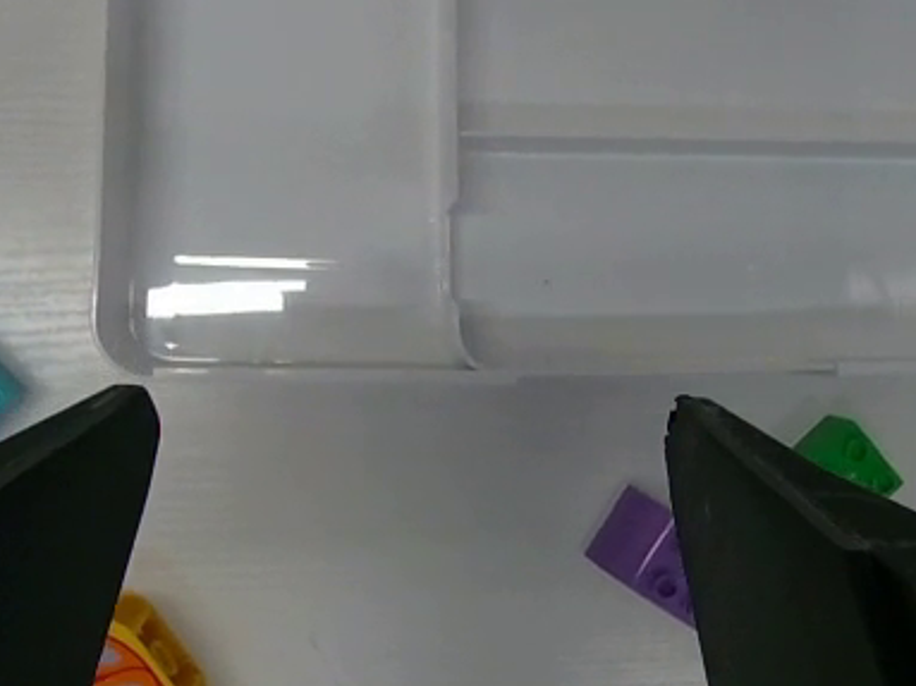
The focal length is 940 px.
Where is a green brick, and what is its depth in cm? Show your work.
Location: (835, 443)
Endpoints: (811, 431), (901, 476)
Apparent span = √((901 - 811)² + (476 - 431)²) = 101 px
Actual span ≈ 3.5 cm
Depth = focal length × actual span / apparent span = 940 × 3.5 / 101 = 32.6 cm
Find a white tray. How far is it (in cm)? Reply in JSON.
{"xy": [548, 49], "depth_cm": 34.4}
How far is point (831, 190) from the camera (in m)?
0.357
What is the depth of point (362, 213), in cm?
33.8
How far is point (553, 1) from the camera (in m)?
0.344
